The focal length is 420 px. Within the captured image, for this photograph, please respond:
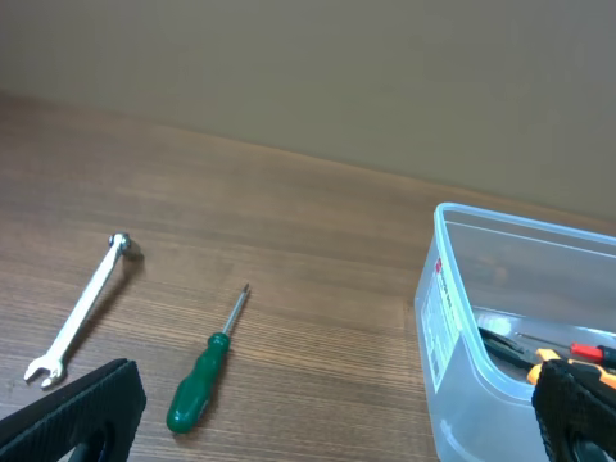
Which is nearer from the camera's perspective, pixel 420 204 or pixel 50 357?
pixel 50 357

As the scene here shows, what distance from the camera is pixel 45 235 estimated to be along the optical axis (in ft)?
1.238

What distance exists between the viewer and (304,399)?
278 mm

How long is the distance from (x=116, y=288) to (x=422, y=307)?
0.804ft

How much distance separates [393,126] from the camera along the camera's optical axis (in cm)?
57.9

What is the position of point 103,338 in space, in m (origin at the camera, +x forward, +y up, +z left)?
(0.297, -0.074, 0.140)

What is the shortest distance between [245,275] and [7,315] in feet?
0.556

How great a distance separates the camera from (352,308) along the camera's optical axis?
0.358 m

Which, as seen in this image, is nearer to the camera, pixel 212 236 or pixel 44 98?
pixel 212 236

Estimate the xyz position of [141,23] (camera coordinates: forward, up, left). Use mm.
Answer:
(555, 268, 213)

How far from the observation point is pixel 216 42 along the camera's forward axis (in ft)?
1.817

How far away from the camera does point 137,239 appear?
0.393 m

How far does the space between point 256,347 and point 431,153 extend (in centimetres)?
40.8

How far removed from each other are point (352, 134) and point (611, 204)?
41.0 cm

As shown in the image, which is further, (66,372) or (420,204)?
(420,204)

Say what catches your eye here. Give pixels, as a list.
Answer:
- clear wall (444, 308)

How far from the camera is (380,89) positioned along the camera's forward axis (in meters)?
0.555

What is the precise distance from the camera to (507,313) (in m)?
0.375
